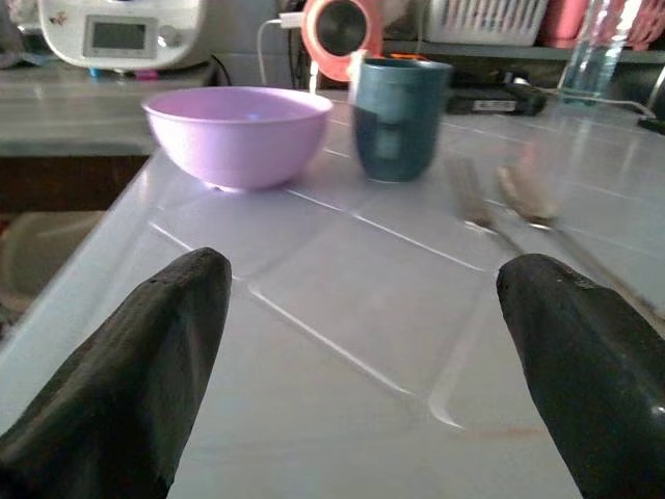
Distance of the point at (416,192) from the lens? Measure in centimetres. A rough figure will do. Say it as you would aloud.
thirty-three centimetres
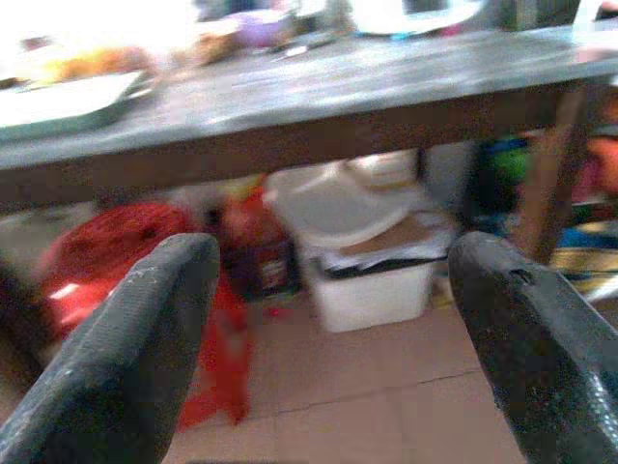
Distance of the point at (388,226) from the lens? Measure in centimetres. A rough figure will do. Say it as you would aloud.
one hundred one centimetres
